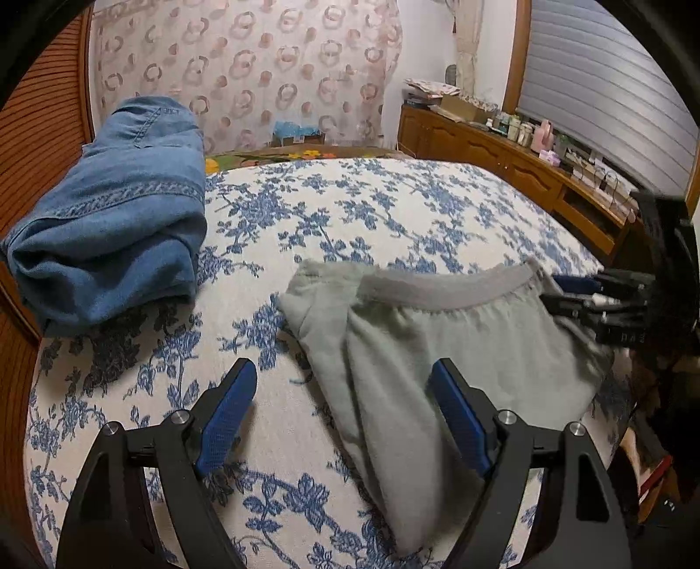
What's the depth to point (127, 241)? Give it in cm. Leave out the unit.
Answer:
11.1
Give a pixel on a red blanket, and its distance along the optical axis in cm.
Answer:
Red blanket not visible.
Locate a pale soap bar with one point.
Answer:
Not in this picture.
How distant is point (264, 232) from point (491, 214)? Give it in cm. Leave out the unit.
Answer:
27.6
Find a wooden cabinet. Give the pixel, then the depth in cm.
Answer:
(503, 158), 119.8 cm
